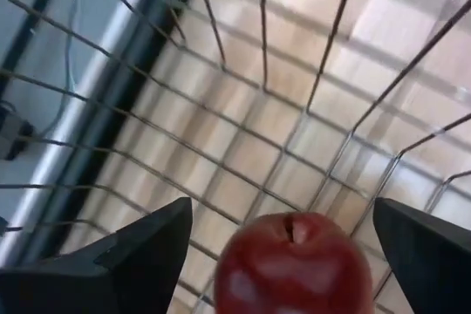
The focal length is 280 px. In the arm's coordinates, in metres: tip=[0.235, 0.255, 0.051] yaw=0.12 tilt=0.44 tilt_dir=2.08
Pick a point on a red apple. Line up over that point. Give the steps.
Red apple: pixel (292, 270)
Going straight down, the gripper lands at: (294, 197)
Offset right in the image ~ 0.003 m
Offset up in the image ~ -0.022 m
Image right, in the arm's axes = (cos(yaw), sin(yaw)) = (cos(0.12), sin(0.12)) = (0.993, 0.120)
Image up, in the arm's axes = (-sin(yaw), cos(yaw)) = (-0.120, 0.993)
Move = offset right * image right + offset up * image up = 0.003 * (0.993, 0.120) + (-0.022) * (-0.120, 0.993) = (0.006, -0.021) m
Target = tip + move = (0.235, 0.255) + (0.006, -0.021) = (0.241, 0.234) m
Distance to move = sqrt(0.006**2 + (-0.021)**2) = 0.022 m
Lined up before the move (within 0.02 m)? 0.022 >= 0.02, so no
